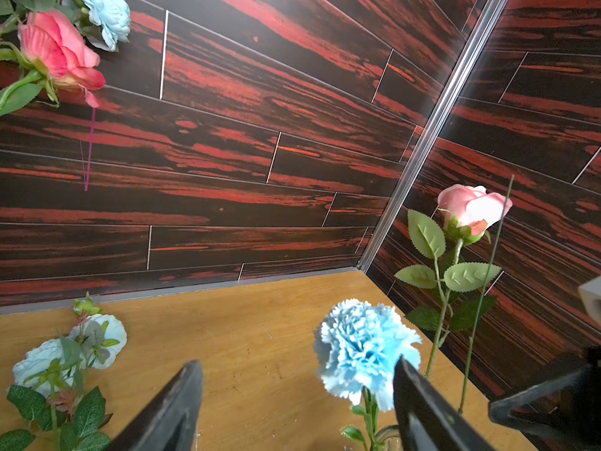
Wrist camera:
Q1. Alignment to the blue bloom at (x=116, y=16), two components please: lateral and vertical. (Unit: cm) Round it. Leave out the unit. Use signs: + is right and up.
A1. [-20, 16]

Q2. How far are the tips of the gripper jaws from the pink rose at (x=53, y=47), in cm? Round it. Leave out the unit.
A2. 34

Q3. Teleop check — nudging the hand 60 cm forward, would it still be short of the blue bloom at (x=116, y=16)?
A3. No

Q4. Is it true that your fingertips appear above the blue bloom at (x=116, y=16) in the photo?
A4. No

